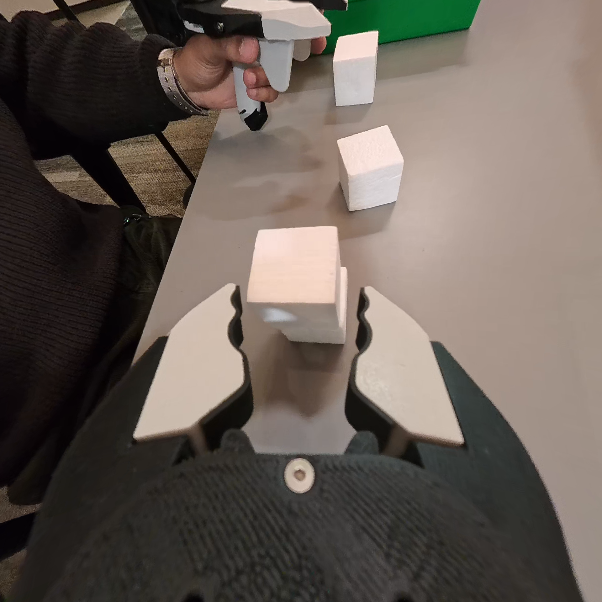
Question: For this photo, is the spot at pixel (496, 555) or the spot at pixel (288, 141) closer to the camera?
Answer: the spot at pixel (496, 555)

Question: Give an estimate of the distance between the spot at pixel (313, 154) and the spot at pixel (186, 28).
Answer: 17.3 centimetres

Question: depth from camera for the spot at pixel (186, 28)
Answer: 25.8 centimetres

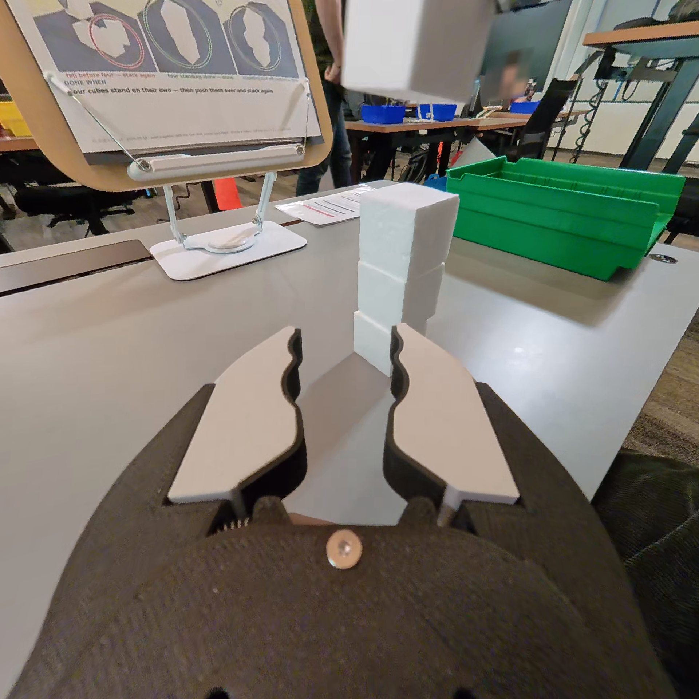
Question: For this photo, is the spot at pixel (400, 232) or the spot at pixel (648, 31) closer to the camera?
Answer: the spot at pixel (400, 232)

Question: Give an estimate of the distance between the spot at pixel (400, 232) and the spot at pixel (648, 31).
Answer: 168.2 centimetres

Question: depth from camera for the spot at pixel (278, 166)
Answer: 40.1 centimetres

